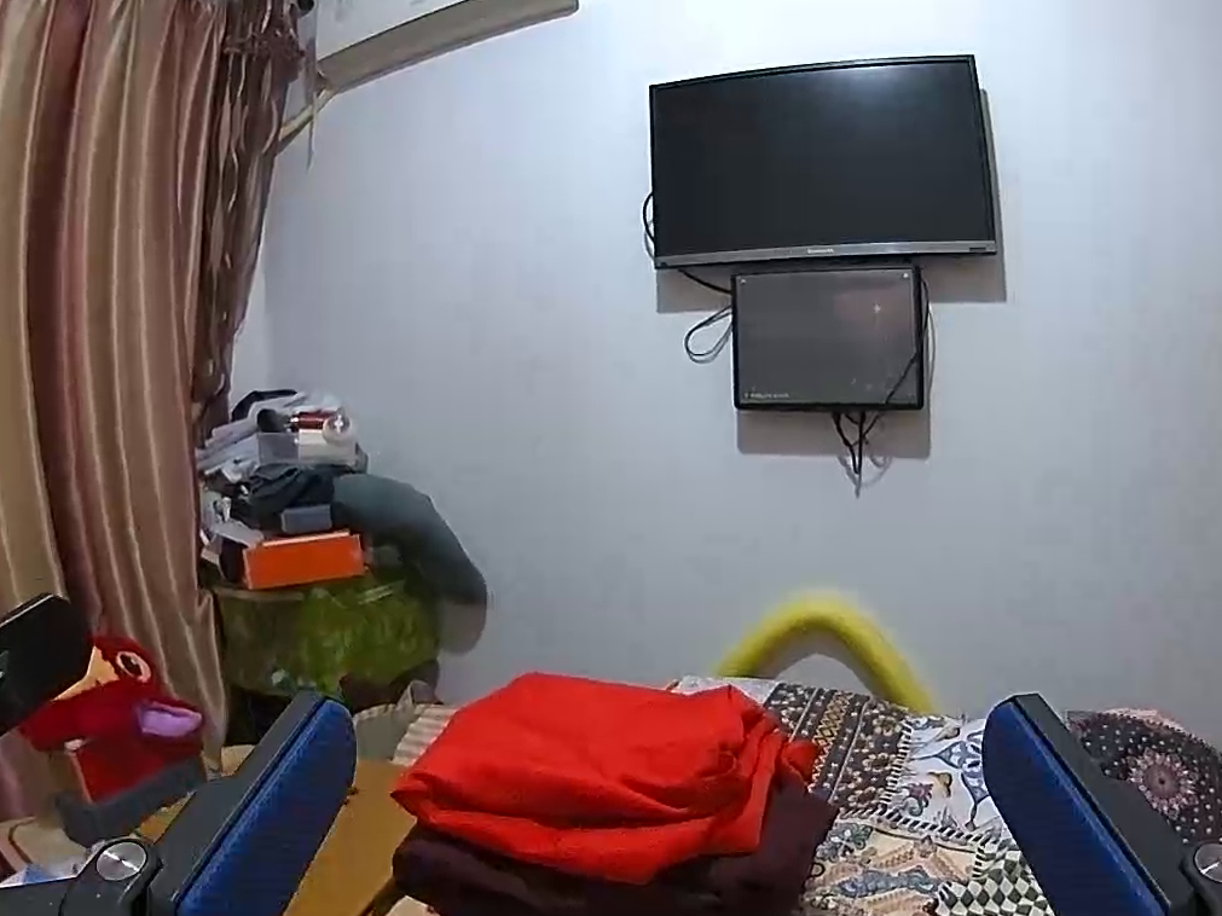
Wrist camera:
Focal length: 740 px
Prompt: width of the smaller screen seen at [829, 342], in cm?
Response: 38.2 centimeters

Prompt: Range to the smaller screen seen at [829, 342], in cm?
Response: 143.4 centimeters

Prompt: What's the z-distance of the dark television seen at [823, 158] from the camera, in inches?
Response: 54.4 inches

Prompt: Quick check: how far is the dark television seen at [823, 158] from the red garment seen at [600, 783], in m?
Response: 1.332 meters

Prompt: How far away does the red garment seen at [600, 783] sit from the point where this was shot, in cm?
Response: 44.5 centimeters

